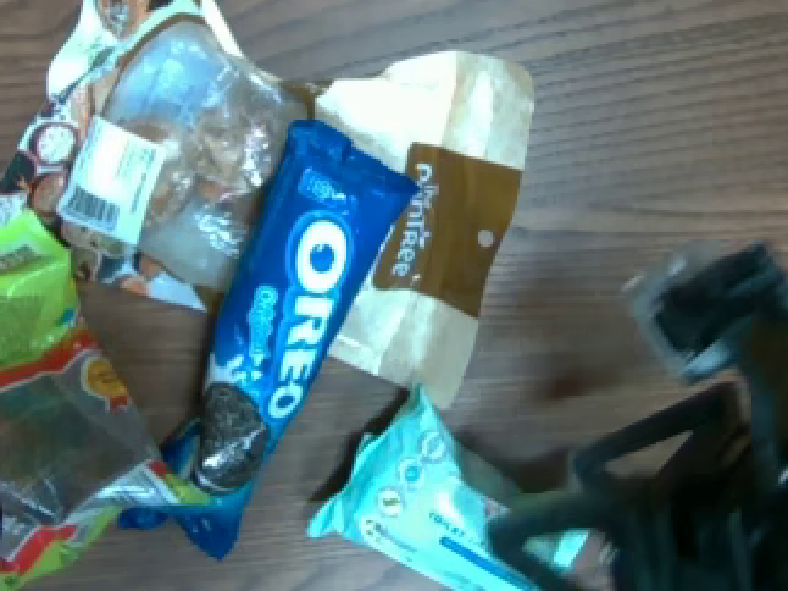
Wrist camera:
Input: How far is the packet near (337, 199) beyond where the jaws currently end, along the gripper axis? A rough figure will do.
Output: 9 in
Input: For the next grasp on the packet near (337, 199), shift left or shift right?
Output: Left
